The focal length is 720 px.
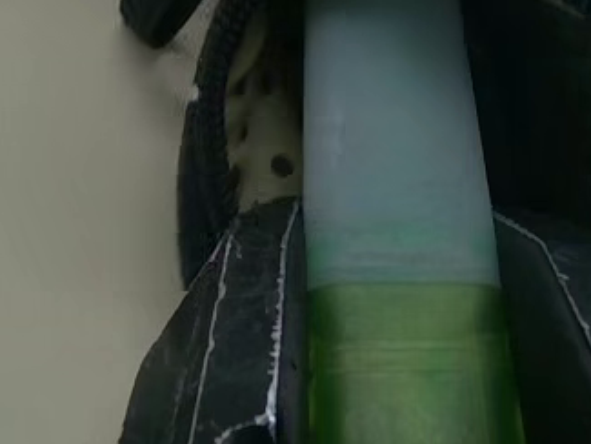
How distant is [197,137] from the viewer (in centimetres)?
10.4

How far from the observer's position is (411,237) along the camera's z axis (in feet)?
0.280

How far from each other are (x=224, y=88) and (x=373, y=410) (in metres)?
0.049

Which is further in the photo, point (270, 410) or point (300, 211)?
point (300, 211)

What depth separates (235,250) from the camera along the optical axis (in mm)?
84

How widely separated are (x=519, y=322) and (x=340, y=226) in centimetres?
2.3

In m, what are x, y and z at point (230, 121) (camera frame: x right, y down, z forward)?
(-0.010, -0.015, 0.107)

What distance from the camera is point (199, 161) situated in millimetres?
105

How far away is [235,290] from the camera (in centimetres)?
7.5

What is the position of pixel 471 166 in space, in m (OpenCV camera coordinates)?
(0.023, -0.007, 0.092)

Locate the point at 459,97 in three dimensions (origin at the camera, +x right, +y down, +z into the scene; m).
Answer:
(0.022, -0.017, 0.095)

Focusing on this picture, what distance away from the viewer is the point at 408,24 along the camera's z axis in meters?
0.096

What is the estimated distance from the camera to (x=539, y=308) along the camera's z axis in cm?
7.4

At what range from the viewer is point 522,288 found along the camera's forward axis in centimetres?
8.0

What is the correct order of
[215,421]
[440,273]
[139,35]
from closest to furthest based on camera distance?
[215,421]
[440,273]
[139,35]

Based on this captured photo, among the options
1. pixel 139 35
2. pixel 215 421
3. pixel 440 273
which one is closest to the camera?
pixel 215 421

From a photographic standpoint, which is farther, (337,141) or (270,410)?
(337,141)

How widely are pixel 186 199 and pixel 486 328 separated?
0.049 metres

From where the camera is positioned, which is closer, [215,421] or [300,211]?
[215,421]

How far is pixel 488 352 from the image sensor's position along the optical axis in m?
0.079
